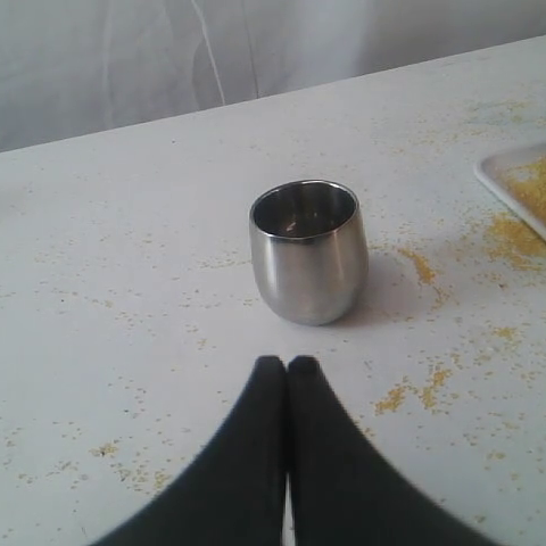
The small steel cup doesn't move. Which way, right or left, does the tray at x=490, y=170 need to travel in the image to reach it? Answer in JSON.
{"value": "left"}
I need to know whether the small steel cup is too wide for fingers that open to 0.038 metres. Is it? Answer in JSON.
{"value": true}
